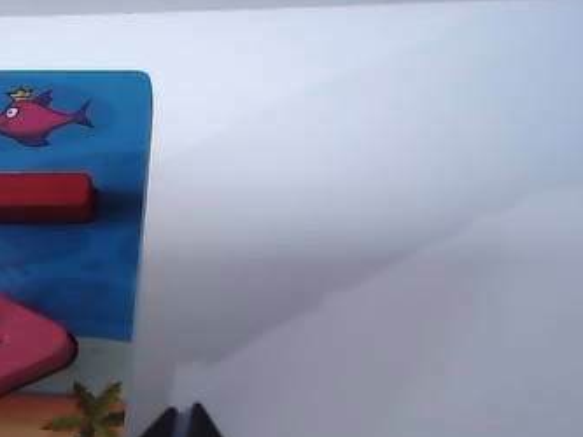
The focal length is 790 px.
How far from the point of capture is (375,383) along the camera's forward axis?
24.5cm

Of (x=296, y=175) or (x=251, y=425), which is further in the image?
(x=296, y=175)

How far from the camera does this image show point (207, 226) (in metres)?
0.31

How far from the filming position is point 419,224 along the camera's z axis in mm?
306

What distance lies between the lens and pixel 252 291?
10.97 inches

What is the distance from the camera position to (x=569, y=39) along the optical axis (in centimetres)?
42.4

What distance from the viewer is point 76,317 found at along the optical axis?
205 mm

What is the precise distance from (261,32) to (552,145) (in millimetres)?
175

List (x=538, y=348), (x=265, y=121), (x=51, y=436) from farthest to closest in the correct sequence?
1. (x=265, y=121)
2. (x=538, y=348)
3. (x=51, y=436)

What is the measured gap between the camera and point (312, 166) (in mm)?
337

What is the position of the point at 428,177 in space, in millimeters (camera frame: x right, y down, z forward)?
(55, -16, 330)

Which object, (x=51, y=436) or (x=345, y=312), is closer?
(x=51, y=436)

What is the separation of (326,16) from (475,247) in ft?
0.70

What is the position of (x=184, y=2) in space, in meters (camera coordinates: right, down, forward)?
(-0.066, -0.132, 0.498)

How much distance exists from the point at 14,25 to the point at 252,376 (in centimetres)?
31.3

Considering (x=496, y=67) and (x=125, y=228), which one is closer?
(x=125, y=228)

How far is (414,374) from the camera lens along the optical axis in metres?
0.25

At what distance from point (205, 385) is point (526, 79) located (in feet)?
0.77

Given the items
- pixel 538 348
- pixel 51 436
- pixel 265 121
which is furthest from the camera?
pixel 265 121

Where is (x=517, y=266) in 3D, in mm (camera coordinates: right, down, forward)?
(79, 17, 286)

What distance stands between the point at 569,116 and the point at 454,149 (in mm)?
58

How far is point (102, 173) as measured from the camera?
23.4 cm

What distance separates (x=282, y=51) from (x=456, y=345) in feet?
0.72
